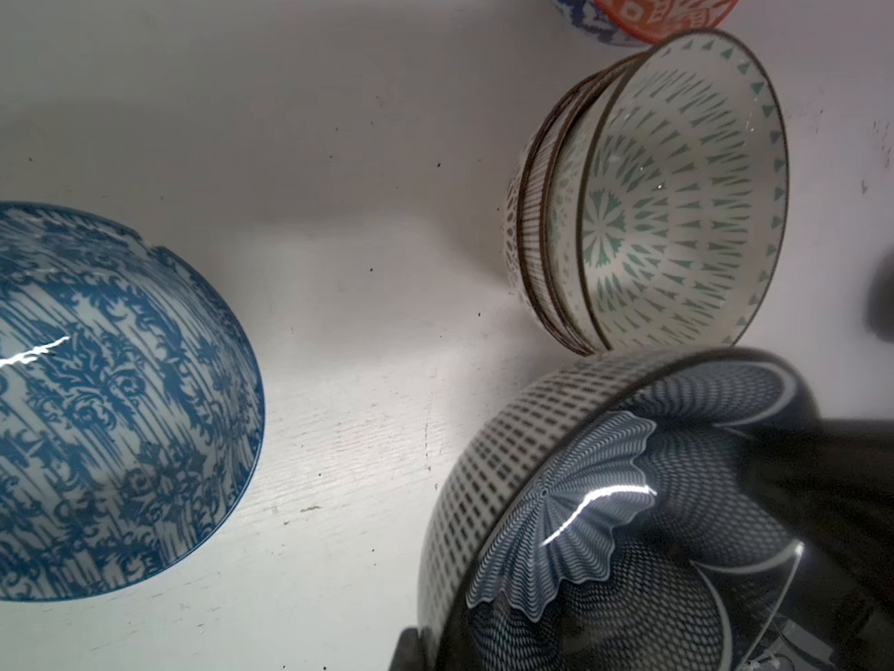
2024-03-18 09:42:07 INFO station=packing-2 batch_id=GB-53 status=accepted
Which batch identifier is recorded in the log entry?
The identifier is GB-53.
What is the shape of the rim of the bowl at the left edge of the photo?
The visible part of the rim is curved, as though it were part of a circle.
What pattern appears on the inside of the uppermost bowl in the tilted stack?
It has small green wedge-shaped marks radiating outwards from the centre.
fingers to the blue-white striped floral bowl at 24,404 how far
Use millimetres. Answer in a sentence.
The blue-white striped floral bowl at 24,404 sits 181 mm from the gripper's fingertips.
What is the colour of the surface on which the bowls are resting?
The surface is white.
